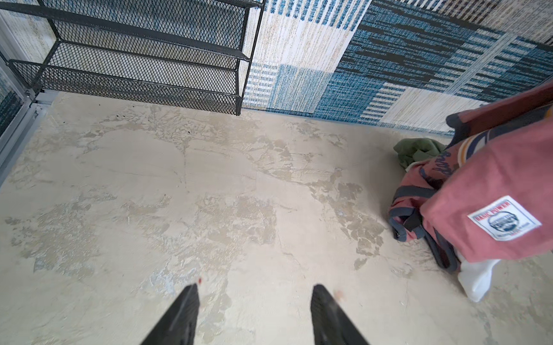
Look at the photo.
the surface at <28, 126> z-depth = 0.345 metres
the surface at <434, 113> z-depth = 0.671 metres
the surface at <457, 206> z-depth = 0.362 metres
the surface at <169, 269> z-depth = 0.298 metres
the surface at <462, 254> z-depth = 0.397 metres
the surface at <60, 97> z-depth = 0.384 metres
